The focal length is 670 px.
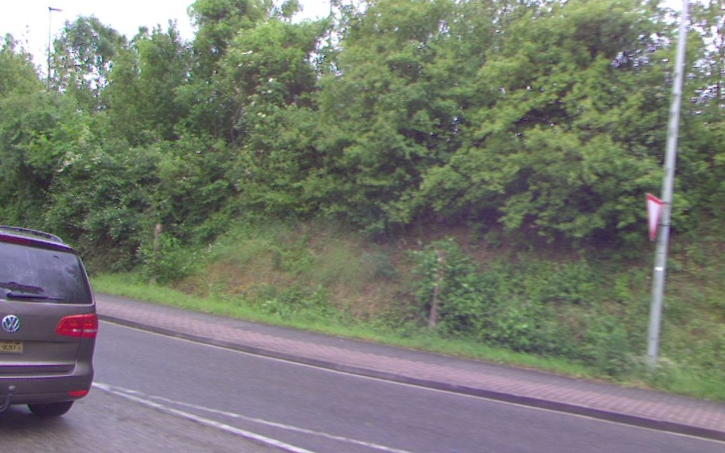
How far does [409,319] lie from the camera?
15.3m

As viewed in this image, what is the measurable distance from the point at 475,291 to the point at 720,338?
5202 millimetres

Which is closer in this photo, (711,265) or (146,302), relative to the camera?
(711,265)

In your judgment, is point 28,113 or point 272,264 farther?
point 28,113

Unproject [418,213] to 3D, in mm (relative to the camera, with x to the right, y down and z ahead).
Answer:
(1477, -323, 17401)

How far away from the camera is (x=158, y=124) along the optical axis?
24.4 m

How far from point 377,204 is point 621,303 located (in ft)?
21.5

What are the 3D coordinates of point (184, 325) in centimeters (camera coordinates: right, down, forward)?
(-356, 196, 1436)

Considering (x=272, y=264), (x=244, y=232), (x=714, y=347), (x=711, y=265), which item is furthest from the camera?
(x=244, y=232)

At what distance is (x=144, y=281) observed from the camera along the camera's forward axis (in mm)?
21062

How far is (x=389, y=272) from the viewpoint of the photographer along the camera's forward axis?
16.3m

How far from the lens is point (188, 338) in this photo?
510 inches

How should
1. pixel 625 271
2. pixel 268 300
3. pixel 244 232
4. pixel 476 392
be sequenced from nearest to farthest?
pixel 476 392
pixel 625 271
pixel 268 300
pixel 244 232

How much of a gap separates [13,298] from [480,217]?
11621 mm

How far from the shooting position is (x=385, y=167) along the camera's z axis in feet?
58.1

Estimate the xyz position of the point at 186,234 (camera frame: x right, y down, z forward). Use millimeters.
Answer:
(-5574, 319, 23057)

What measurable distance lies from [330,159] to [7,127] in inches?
474

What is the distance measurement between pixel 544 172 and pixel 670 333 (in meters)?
4.37

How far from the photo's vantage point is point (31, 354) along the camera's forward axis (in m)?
5.22

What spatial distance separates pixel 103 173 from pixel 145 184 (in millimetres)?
1191

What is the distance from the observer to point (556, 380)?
1098 centimetres

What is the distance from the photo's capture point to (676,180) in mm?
12611

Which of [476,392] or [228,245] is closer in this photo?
[476,392]
